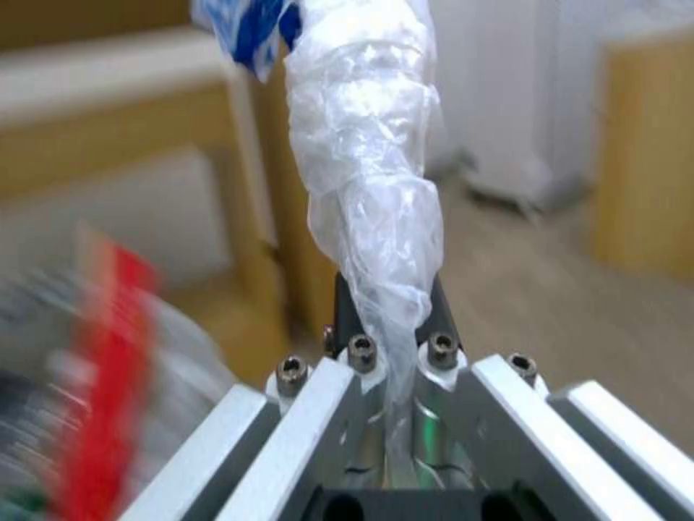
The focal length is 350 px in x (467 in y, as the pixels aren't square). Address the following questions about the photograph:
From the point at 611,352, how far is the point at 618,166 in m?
0.36

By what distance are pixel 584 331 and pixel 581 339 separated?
22mm

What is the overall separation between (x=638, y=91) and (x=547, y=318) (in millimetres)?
425

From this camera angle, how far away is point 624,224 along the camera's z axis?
0.86 metres

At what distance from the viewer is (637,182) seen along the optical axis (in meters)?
0.82

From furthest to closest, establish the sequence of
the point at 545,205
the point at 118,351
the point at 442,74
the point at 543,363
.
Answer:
the point at 442,74 → the point at 545,205 → the point at 543,363 → the point at 118,351

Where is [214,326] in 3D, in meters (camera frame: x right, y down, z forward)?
(-0.296, 0.115, 0.766)

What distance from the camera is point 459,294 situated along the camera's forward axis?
3.143 feet

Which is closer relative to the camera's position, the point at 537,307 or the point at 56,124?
the point at 56,124

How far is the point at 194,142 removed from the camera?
0.63 metres

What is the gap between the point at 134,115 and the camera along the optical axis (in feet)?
1.91

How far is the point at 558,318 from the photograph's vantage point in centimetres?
80.2

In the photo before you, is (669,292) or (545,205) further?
(545,205)

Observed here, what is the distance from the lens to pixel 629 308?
0.78 metres

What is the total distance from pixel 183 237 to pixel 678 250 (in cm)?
131.4

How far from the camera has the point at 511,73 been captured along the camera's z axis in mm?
1131

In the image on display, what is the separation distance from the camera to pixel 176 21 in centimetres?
66.0

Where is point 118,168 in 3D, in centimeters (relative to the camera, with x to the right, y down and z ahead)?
(-38.7, -11.1, 58.0)

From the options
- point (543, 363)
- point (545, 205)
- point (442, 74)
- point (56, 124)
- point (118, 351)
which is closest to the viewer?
point (118, 351)

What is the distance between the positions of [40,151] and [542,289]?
1060 mm

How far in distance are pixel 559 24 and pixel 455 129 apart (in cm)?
68.2

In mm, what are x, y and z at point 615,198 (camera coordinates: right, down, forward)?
(660, -108, 858)

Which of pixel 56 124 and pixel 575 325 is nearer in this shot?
pixel 56 124
